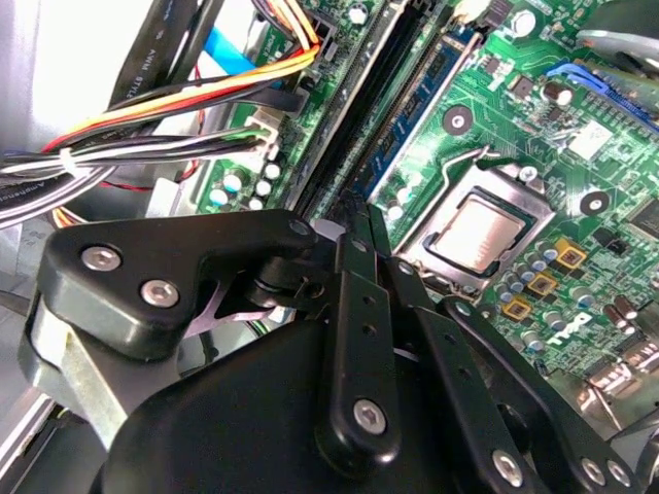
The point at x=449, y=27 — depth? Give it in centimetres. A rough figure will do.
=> Maybe 13 cm.
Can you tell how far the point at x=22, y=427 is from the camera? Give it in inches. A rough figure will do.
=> Depth: 6 in.
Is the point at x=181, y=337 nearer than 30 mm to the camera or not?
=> nope
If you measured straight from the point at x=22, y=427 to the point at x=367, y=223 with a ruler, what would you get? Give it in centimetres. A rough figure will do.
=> It comes to 16 cm.
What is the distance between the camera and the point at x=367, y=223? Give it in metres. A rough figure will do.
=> Maybe 0.15 m.
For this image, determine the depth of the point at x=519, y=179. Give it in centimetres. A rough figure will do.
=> Roughly 17 cm from the viewpoint.
